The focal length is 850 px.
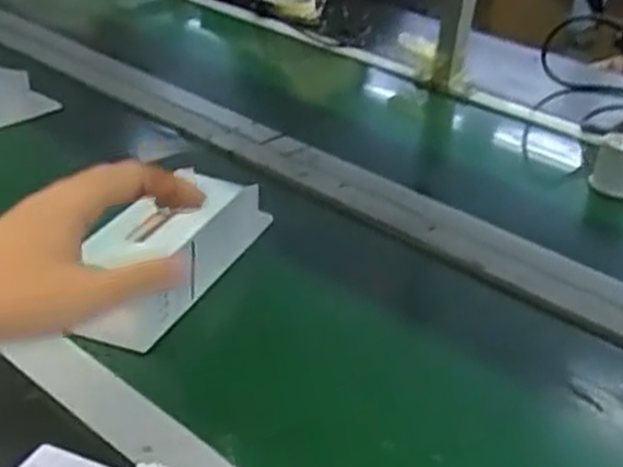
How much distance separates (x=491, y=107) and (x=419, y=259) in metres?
0.500

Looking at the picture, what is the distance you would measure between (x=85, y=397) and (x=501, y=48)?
1054 millimetres

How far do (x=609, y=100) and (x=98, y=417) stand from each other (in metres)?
0.916

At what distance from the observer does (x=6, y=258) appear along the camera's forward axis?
1.255ft

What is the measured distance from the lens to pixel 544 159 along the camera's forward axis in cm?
122.8

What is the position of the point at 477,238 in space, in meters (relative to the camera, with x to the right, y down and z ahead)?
(0.148, 0.004, 0.753)

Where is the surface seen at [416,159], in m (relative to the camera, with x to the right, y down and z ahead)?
(0.152, -0.107, 1.229)

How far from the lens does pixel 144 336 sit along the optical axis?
585 millimetres

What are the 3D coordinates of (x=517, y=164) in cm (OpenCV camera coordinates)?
(30.0, -10.1, 122.4)

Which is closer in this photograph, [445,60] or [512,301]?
[512,301]

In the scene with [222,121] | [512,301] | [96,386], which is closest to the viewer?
[96,386]

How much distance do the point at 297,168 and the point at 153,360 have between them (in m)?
0.362

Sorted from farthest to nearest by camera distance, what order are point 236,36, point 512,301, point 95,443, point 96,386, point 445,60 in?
point 236,36, point 445,60, point 512,301, point 96,386, point 95,443

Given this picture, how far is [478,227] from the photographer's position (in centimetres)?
76.2

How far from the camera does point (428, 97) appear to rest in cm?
117.0

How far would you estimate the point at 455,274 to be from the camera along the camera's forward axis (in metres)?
0.728

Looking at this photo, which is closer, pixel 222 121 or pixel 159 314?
pixel 159 314

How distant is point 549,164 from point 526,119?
88 millimetres

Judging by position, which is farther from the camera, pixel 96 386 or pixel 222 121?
pixel 222 121

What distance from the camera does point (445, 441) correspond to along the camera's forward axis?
0.496 metres

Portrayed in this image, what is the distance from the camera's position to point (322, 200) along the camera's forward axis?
0.784 m

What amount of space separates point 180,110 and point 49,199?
652 mm

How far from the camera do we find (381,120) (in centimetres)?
119.4
